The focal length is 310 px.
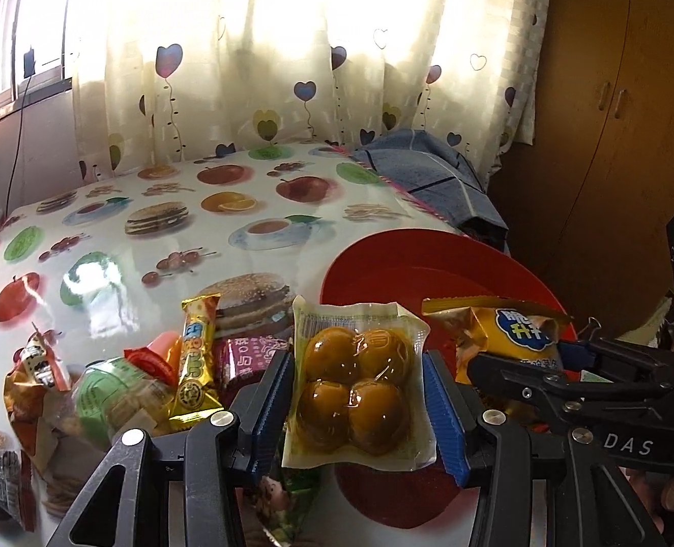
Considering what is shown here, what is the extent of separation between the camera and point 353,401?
0.347 ft

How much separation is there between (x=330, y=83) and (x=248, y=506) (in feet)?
2.289

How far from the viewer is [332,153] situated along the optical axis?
0.589m

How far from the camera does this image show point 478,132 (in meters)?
0.808

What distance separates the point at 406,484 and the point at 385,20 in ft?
2.658

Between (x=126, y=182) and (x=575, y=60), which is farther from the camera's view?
(x=575, y=60)

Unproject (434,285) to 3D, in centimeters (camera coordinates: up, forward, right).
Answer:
(-1.3, 31.5, 10.2)

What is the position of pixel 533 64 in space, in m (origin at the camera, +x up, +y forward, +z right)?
(0.653, 0.660, 0.593)

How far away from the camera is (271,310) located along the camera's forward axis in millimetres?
271

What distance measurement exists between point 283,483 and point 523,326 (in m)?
0.155

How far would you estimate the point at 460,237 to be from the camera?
29.9 centimetres

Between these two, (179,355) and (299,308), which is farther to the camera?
(179,355)

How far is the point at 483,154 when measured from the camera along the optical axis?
0.852m

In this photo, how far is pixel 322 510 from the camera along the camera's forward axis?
148mm

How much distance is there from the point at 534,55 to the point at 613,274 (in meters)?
0.711

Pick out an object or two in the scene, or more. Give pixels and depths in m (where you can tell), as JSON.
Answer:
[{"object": "red bowl", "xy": [397, 263], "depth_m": 0.313}, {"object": "fruit-print tablecloth", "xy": [153, 221], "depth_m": 0.364}, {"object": "wooden wardrobe", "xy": [620, 115]}, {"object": "yellow bag", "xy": [508, 334], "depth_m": 0.148}]

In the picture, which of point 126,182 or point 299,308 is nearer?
point 299,308

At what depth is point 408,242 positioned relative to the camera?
30.3 cm
